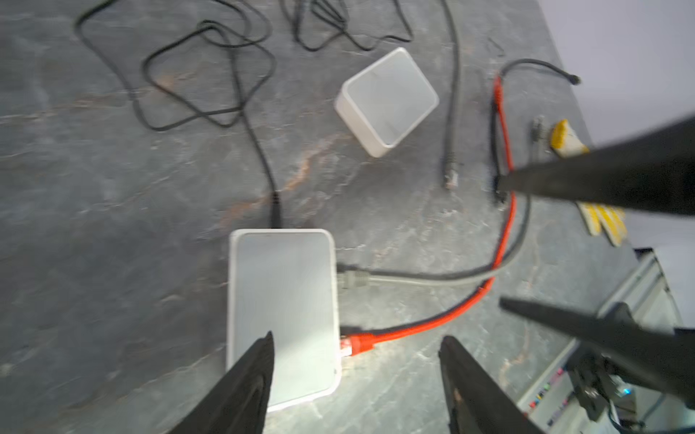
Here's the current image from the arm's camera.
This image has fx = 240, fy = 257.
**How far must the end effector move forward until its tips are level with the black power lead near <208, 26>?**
7.2 in

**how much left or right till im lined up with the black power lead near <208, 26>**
left by 4.5 in

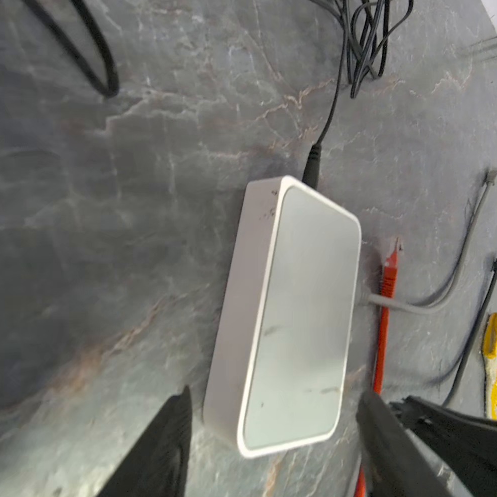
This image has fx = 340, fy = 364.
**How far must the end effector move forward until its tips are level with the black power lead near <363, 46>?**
7.4 in

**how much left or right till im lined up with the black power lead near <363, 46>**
right by 2.6 in

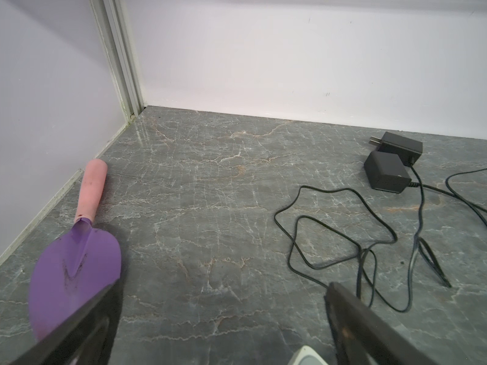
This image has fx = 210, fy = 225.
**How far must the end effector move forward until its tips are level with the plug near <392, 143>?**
9.1 in

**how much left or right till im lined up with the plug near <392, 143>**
right by 10.3 in

